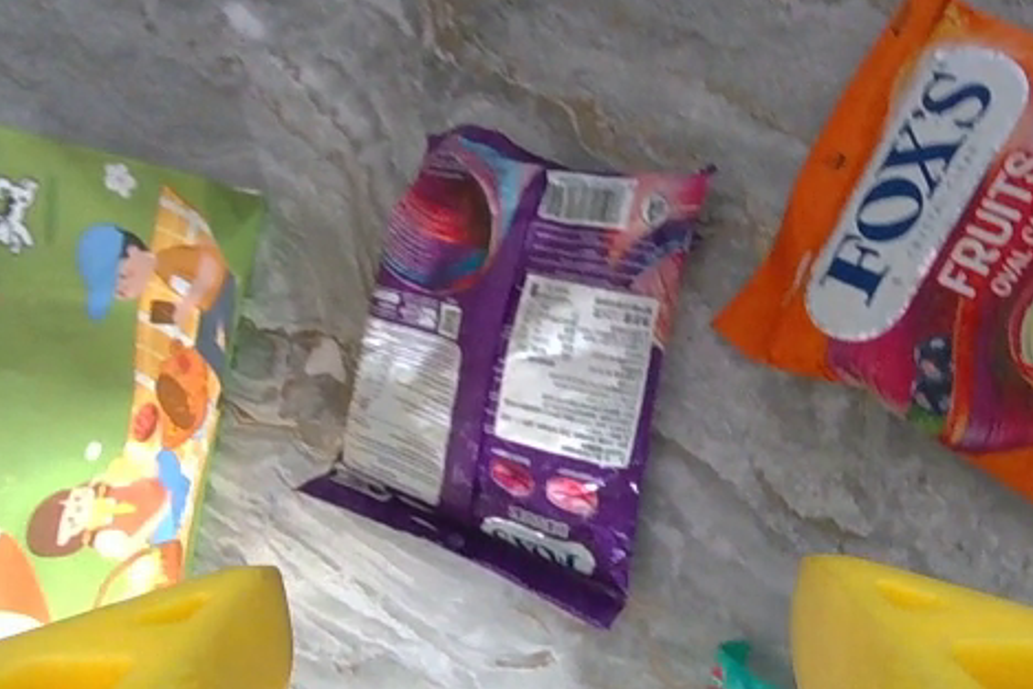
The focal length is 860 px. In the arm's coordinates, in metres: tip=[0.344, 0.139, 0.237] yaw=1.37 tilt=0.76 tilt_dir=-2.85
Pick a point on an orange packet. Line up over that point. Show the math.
Orange packet: pixel (1001, 254)
Where the gripper would land: (805, 500)
Offset right in the image ≈ 0.064 m
Offset up in the image ≈ 0.070 m
Image right, in the arm's axes = (cos(yaw), sin(yaw)) = (cos(1.37), sin(1.37)) = (0.199, 0.980)
Image up, in the arm's axes = (-sin(yaw), cos(yaw)) = (-0.980, 0.199)
Move = offset right × image right + offset up × image up = 0.064 × (0.199, 0.980) + 0.070 × (-0.980, 0.199) = (-0.056, 0.077) m
Goal = tip + move = (0.344, 0.139) + (-0.056, 0.077) = (0.288, 0.216) m
Length of the move = √((-0.056)² + 0.077²) = 0.095 m
Lined up before the move (within 0.02 m)? 0.095 ≥ 0.02, so no
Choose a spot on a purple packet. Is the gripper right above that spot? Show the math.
Purple packet: pixel (531, 274)
Where the gripper would land: (805, 500)
Offset right in the image ≈ -0.083 m
Offset up in the image ≈ 0.080 m
Image right, in the arm's axes = (cos(yaw), sin(yaw)) = (cos(1.37), sin(1.37)) = (0.199, 0.980)
Image up, in the arm's axes = (-sin(yaw), cos(yaw)) = (-0.980, 0.199)
Move = offset right × image right + offset up × image up = -0.083 × (0.199, 0.980) + 0.080 × (-0.980, 0.199) = (-0.095, -0.065) m
Goal = tip + move = (0.344, 0.139) + (-0.095, -0.065) = (0.249, 0.074) m
Length of the move = √((-0.095)² + (-0.065)²) = 0.115 m
Lined up (within 0.02 m)? 0.115 ≥ 0.02, so no
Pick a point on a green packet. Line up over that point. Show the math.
Green packet: pixel (31, 296)
Where the gripper would land: (805, 500)
Offset right in the image ≈ -0.231 m
Offset up in the image ≈ 0.072 m
Image right, in the arm's axes = (cos(yaw), sin(yaw)) = (cos(1.37), sin(1.37)) = (0.199, 0.980)
Image up, in the arm's axes = (-sin(yaw), cos(yaw)) = (-0.980, 0.199)
Move = offset right × image right + offset up × image up = -0.231 × (0.199, 0.980) + 0.072 × (-0.980, 0.199) = (-0.117, -0.212) m
Goal = tip + move = (0.344, 0.139) + (-0.117, -0.212) = (0.227, -0.073) m
Length of the move = √((-0.117)² + (-0.212)²) = 0.242 m
Lined up before the move (within 0.02 m)? 0.242 ≥ 0.02, so no
